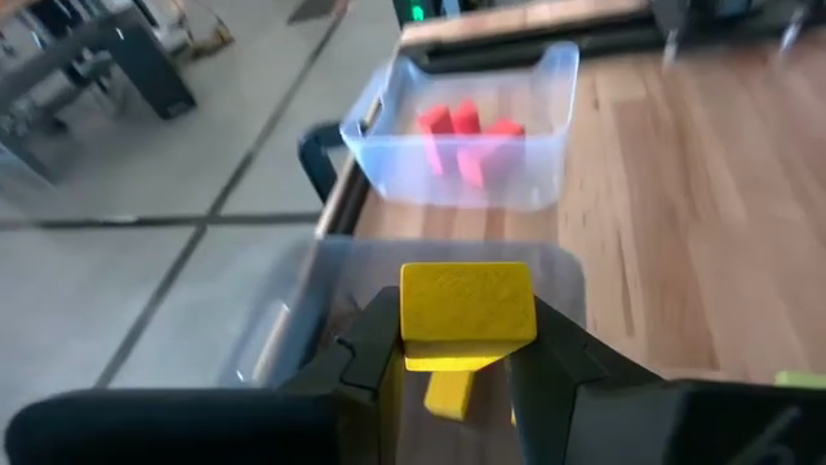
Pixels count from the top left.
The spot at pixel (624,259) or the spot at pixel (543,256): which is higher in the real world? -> The spot at pixel (543,256) is higher.
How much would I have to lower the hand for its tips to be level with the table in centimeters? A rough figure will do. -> The drop is 18cm.
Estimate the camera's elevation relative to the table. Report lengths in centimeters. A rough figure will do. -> It's 27cm up.
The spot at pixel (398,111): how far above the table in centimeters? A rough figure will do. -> Its height is 3cm.
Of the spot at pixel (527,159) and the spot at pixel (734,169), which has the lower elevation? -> It's the spot at pixel (734,169).
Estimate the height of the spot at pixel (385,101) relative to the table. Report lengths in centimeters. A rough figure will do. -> Its height is 5cm.
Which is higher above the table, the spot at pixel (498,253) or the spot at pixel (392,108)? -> It's the spot at pixel (498,253).
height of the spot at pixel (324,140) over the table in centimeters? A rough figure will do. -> Its height is 3cm.
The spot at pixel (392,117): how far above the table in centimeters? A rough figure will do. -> It's 4cm up.
